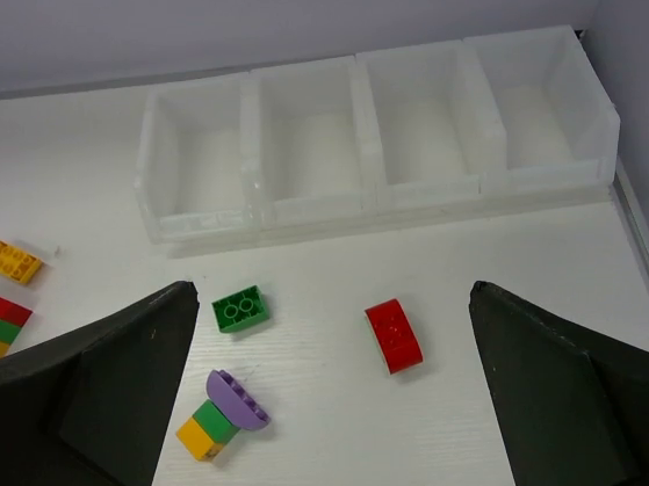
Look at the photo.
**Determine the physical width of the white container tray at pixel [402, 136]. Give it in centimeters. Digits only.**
19.5

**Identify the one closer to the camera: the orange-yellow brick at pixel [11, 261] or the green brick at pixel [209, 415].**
green brick

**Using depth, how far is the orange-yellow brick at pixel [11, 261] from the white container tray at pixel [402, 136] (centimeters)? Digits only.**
46.2

